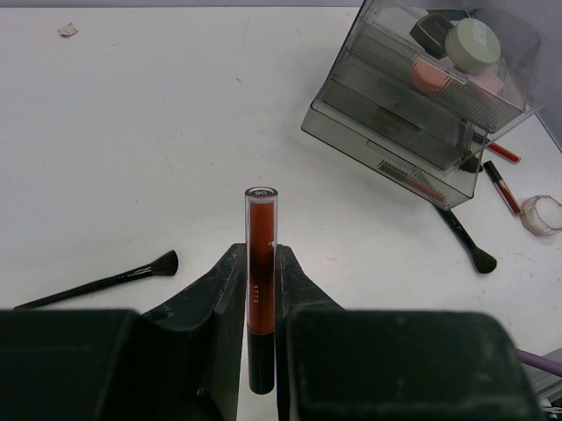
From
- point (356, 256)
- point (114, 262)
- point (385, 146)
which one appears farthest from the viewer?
point (385, 146)

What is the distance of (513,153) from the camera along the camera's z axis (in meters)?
0.635

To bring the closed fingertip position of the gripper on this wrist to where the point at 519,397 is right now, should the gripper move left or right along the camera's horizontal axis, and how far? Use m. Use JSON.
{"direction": "right", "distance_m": 0.026}

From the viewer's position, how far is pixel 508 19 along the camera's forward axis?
49.7cm

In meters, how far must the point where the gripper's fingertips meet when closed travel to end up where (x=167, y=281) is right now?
0.298

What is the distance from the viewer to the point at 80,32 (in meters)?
0.521

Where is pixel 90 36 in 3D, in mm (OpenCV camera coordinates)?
(-283, -272, 523)

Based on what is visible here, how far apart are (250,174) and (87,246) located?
228 mm

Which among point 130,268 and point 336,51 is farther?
point 336,51

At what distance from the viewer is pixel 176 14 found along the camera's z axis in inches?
22.83

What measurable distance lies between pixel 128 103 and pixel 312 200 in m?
0.299

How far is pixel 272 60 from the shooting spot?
1.933 ft

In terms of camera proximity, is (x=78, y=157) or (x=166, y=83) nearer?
(x=78, y=157)

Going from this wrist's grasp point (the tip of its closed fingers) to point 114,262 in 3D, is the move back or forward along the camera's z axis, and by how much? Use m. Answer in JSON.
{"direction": "forward", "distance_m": 0.258}

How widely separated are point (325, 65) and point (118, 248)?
1.509ft

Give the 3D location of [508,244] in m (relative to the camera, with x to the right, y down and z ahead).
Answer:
(0.377, 0.049, 0.549)

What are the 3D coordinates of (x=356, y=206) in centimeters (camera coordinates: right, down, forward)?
(12.3, -1.1, 51.3)

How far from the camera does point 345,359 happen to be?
3.1 cm

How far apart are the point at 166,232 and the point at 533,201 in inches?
23.12

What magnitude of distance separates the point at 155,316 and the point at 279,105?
0.520 metres

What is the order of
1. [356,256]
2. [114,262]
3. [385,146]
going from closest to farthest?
[114,262], [356,256], [385,146]

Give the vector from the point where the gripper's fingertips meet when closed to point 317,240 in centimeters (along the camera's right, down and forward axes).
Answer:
(6.5, 2.1, 32.8)

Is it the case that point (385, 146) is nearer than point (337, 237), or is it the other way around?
point (337, 237)

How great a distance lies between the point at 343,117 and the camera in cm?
57.3

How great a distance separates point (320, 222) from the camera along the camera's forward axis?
1.605ft

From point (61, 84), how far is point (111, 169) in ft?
0.503

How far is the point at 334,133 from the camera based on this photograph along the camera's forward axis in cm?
45.0
